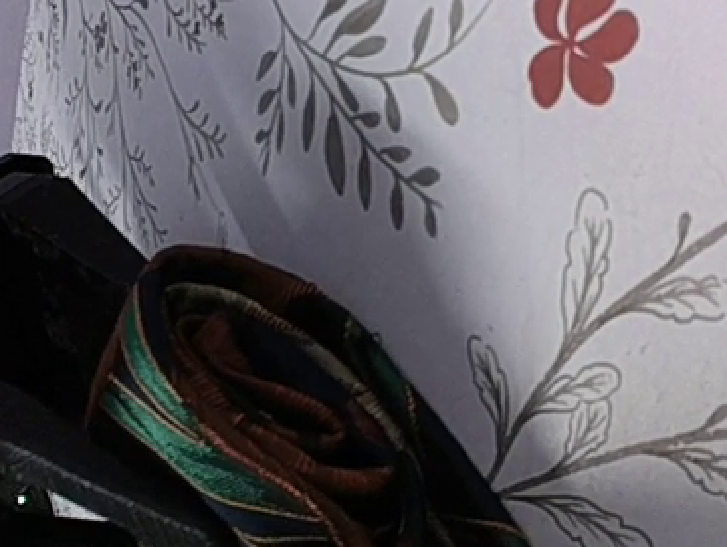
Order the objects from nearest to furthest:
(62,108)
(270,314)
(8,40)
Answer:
(270,314), (62,108), (8,40)

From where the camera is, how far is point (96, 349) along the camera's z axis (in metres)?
0.140

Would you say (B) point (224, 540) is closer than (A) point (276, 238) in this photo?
Yes

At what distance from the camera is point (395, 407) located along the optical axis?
101mm

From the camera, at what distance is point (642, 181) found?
0.069m

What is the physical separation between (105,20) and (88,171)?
0.059 meters

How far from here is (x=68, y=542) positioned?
109mm

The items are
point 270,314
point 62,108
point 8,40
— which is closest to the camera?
point 270,314

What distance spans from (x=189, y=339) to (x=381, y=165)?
0.040 metres

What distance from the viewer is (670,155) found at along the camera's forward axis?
0.066m

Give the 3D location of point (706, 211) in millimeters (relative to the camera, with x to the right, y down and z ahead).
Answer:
(35, -6, 64)

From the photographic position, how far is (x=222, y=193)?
152mm

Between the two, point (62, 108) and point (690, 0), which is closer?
point (690, 0)

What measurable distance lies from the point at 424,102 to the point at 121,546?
0.088m

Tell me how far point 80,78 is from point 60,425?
204 millimetres

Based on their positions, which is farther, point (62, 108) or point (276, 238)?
point (62, 108)

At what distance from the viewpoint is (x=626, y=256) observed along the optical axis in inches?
2.83

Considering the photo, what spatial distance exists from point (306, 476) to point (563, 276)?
42 millimetres

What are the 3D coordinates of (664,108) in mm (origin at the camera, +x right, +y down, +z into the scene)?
(32, -17, 66)

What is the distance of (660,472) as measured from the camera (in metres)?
0.070

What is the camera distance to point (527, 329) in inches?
3.32

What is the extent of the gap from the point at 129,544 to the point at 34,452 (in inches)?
0.94

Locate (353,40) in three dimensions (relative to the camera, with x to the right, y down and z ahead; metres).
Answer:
(-0.002, -0.039, 0.108)
